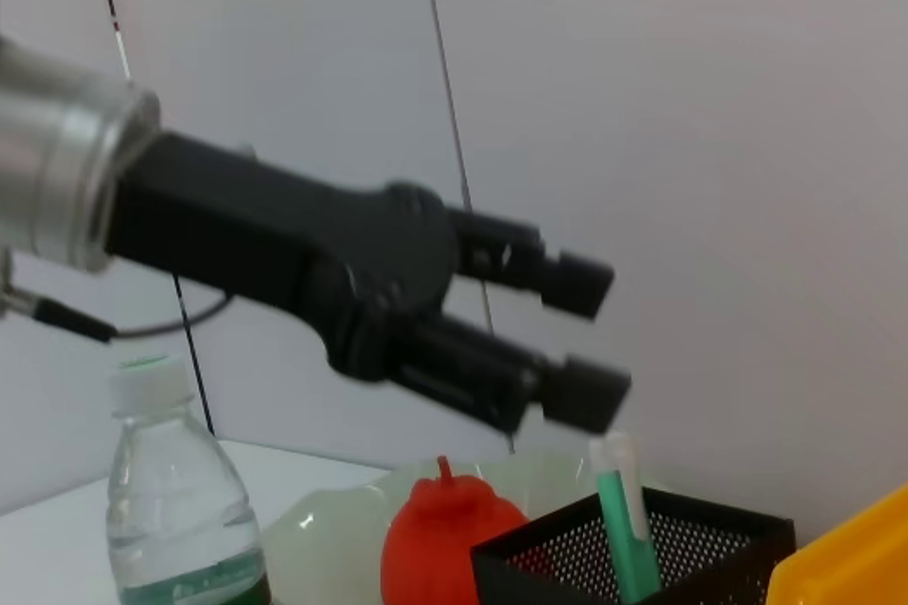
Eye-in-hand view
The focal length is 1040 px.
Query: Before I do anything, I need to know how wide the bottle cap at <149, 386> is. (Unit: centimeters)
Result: 2.1
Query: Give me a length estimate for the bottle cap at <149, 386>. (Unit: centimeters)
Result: 3.0
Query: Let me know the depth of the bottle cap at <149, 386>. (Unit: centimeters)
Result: 40.3
